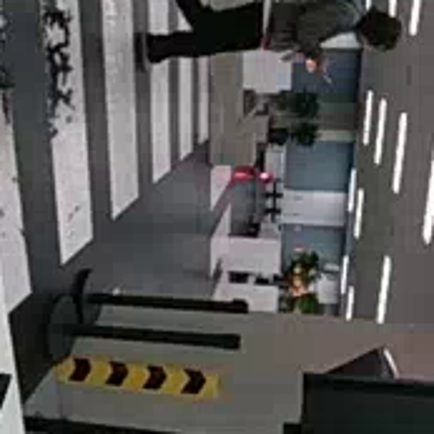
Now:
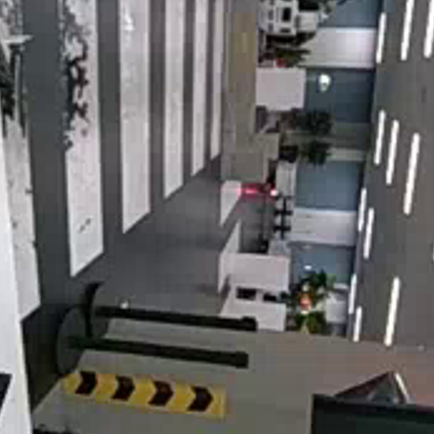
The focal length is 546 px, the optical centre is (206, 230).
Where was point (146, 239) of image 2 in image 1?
[136, 225]
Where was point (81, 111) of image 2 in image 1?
[65, 98]
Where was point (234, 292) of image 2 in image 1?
[226, 275]
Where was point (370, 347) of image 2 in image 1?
[360, 325]
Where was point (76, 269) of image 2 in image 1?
[66, 257]
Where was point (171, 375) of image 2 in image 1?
[164, 359]
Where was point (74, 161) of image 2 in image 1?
[59, 149]
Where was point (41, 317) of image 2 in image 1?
[31, 306]
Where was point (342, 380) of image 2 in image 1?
[332, 357]
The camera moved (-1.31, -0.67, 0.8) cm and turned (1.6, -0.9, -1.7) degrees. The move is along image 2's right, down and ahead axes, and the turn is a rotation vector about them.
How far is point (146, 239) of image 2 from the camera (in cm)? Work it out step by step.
Match in image 1: (136, 225)
Lens distortion: small
Without the rotation = (136, 225) rotated by (-1.6, 0.9, 1.7) degrees = (145, 238)
Disparity in x = 145 - 146 = -1 px, too small to triangulate
Estimated depth: about 389.2 cm
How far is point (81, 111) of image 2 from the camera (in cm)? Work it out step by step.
Match in image 1: (65, 98)
Lens distortion: small
Without the rotation = (65, 98) rotated by (-1.6, 0.9, 1.7) degrees = (79, 111)
Disparity in x = 79 - 81 = -2 px, too small to triangulate
Estimated depth: about 261.7 cm
